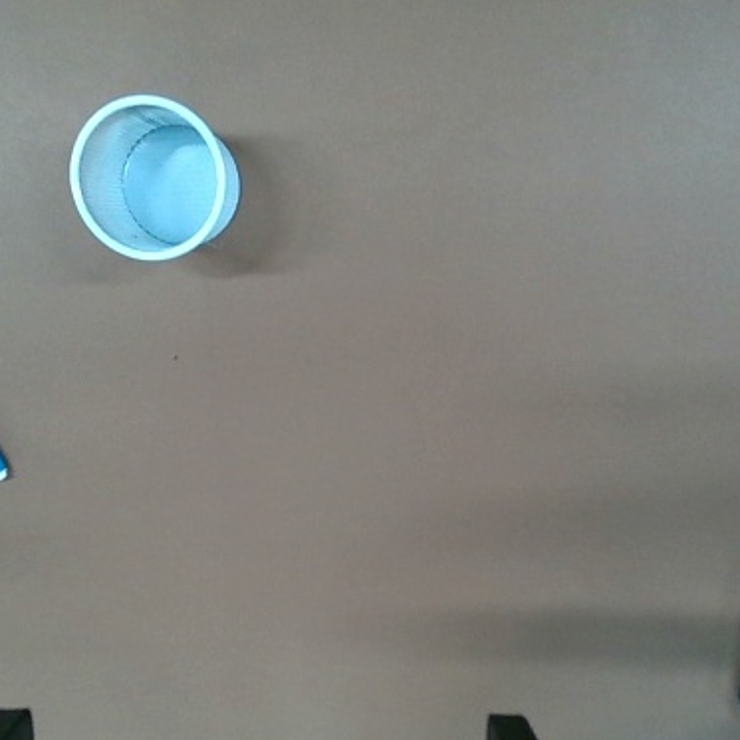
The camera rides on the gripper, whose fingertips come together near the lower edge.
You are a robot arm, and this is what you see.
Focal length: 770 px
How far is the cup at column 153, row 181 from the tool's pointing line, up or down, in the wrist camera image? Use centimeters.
20.3 cm up
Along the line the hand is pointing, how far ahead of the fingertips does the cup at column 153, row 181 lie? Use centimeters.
~38.7 cm
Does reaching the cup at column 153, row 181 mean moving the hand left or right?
left
